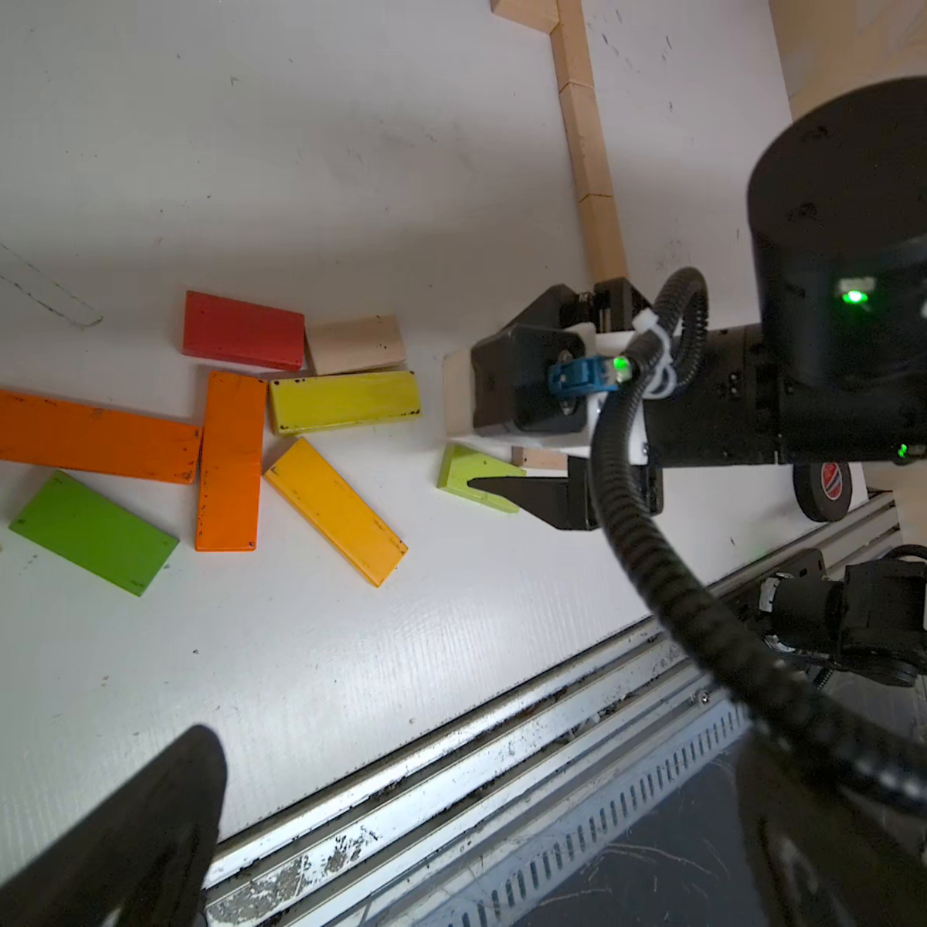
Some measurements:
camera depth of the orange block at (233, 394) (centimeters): 28
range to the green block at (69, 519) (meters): 0.24
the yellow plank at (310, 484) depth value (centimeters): 29
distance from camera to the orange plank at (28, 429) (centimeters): 23
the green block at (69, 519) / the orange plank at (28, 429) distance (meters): 0.04
